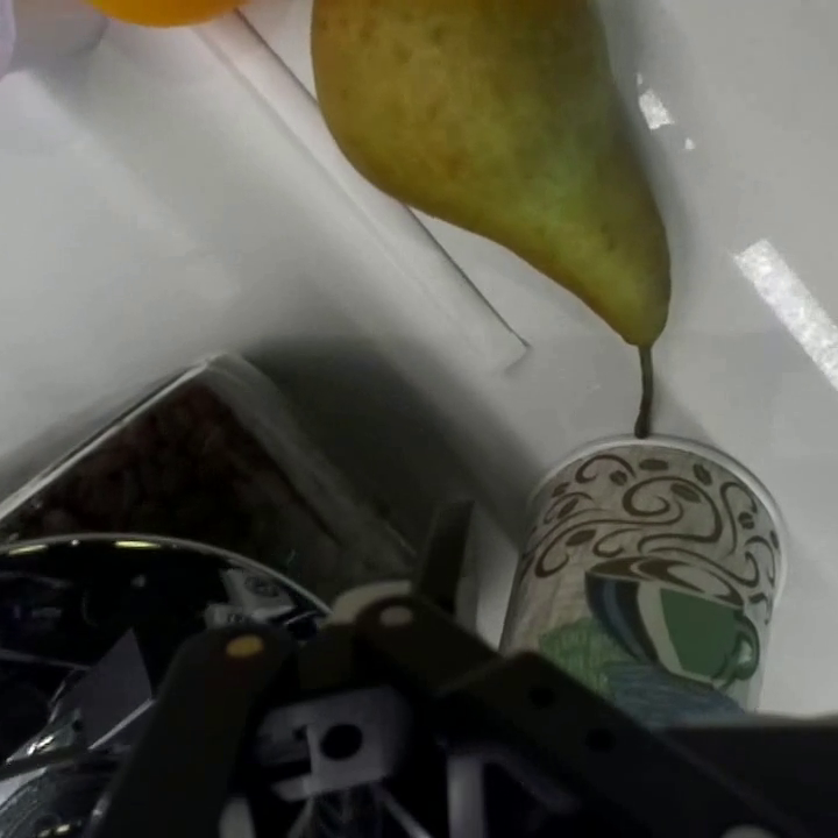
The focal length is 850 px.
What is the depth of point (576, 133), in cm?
18.9
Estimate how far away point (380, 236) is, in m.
0.252
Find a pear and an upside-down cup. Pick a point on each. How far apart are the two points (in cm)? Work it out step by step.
Pear: at (494, 151), depth ~ 17.9 cm
Upside-down cup: at (658, 548), depth ~ 22.2 cm
Gap across the image ~ 9.8 cm
Depth gap = 22.2 - 17.9 = 4.3 cm
Total distance = sqrt(gap across the image**2 + depth gap**2) = sqrt(9.8**2 + 4.3**2) = 10.7 cm
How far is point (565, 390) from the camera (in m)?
0.263
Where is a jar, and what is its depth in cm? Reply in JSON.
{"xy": [180, 502], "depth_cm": 19.1}
